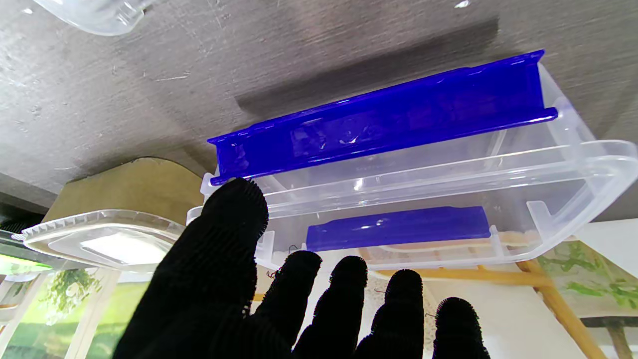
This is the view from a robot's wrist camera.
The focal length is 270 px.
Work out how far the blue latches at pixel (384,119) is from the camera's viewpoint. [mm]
The blue latches at pixel (384,119) sits about 114 millimeters away.
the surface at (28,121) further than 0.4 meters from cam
No
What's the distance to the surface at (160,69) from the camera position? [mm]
About 134 millimeters from the camera.
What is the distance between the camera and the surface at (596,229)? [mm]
269 millimeters, roughly.
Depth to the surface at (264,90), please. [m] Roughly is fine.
0.14 meters, roughly.
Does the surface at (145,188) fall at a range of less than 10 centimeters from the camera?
No
